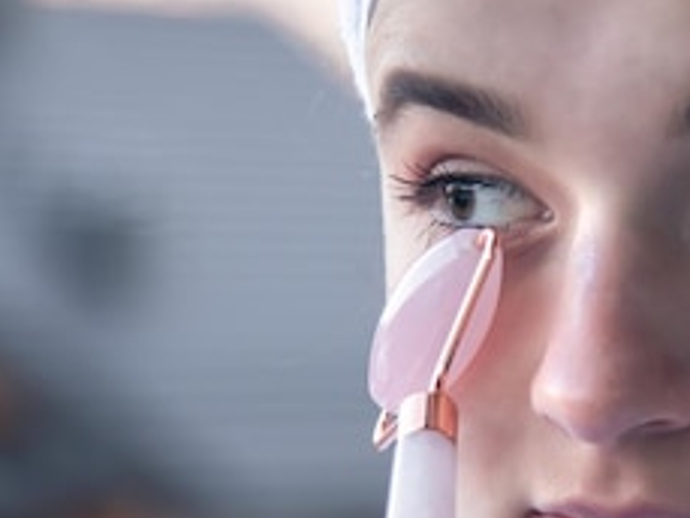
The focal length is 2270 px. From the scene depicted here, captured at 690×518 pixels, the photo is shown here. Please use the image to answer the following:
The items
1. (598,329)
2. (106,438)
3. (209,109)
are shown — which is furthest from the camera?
(209,109)

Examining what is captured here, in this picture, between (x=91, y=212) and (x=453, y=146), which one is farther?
(x=91, y=212)

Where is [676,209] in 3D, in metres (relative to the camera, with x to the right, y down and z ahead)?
(0.09, -0.01, 0.60)

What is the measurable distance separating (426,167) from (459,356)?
63mm

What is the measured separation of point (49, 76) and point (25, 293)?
70cm

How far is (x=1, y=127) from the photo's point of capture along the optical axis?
426cm

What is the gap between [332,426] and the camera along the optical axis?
4053 mm

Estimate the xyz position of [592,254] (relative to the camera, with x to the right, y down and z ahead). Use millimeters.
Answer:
(65, -1, 593)

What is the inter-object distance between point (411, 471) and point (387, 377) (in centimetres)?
3

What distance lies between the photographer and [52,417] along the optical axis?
12.5 feet

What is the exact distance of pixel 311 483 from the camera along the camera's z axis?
394cm

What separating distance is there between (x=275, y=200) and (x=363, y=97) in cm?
386

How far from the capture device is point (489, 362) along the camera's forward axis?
0.62 metres

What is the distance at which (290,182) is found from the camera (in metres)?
4.63

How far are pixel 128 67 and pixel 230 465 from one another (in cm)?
123

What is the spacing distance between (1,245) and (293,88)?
118cm

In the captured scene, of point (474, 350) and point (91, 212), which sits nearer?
point (474, 350)

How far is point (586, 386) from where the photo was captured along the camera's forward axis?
22.9 inches

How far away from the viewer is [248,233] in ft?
14.7

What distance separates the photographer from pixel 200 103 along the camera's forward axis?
4.81 metres

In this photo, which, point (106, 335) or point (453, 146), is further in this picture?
point (106, 335)

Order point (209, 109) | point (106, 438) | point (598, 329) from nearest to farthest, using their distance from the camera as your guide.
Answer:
point (598, 329), point (106, 438), point (209, 109)

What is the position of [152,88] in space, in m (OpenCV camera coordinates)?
(-0.40, -0.36, 4.81)
